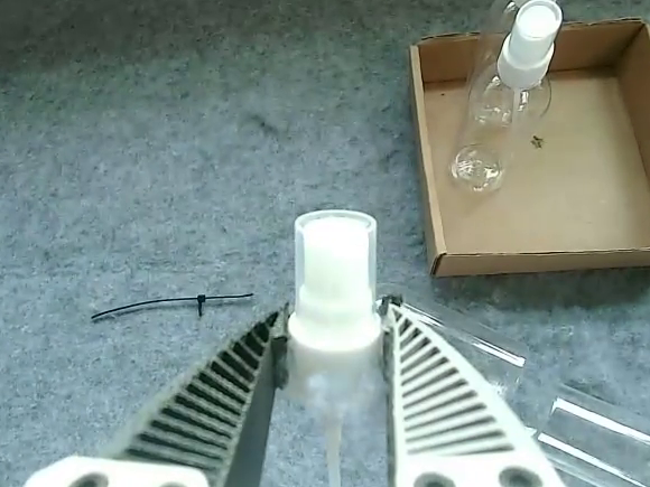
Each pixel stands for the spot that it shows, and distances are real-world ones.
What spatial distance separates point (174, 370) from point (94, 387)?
0.052m

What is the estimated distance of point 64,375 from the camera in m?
0.323

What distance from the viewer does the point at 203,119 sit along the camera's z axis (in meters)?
0.381

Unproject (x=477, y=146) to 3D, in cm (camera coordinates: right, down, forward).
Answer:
(9.2, -5.9, 30.9)

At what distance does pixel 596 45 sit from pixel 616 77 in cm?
3.1

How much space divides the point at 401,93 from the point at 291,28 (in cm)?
10.7

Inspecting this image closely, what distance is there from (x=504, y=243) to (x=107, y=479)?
29.2cm

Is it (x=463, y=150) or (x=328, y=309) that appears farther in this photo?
(x=463, y=150)

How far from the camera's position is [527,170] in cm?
34.1

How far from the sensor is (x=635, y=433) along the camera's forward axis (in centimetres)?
28.2

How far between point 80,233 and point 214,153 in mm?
111

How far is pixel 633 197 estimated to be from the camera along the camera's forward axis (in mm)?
328

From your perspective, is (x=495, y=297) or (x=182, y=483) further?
(x=495, y=297)

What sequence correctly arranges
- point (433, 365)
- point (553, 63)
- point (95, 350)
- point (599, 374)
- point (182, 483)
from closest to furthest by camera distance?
point (182, 483) → point (433, 365) → point (599, 374) → point (95, 350) → point (553, 63)

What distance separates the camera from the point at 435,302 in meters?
0.317

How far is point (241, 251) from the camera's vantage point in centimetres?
34.1

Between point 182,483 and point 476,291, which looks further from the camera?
point 476,291

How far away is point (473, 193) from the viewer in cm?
33.9

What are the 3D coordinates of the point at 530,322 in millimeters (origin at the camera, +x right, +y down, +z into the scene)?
(124, 48, 308)

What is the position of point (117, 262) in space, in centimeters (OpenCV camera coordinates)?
(-14.3, 1.3, 34.7)

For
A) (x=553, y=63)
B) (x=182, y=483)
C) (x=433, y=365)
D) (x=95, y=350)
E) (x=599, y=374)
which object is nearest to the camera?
(x=182, y=483)

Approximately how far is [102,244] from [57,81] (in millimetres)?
155

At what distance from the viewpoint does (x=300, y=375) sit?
12.3cm
